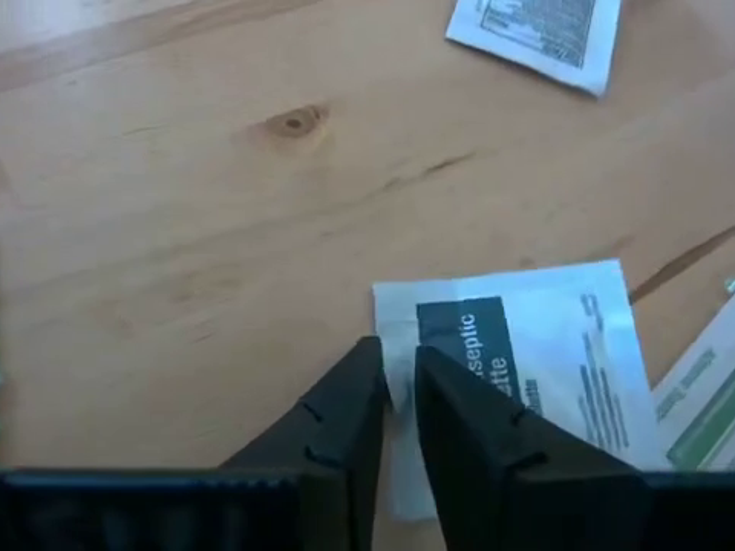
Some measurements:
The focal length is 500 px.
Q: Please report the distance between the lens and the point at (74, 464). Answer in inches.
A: 3.6 inches
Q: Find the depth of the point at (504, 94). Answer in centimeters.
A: 14.5 centimeters
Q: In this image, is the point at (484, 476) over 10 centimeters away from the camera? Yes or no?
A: no
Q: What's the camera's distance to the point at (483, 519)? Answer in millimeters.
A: 67 millimeters
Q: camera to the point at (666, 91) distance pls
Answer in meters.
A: 0.160 meters
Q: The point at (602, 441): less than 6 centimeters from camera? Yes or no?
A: no
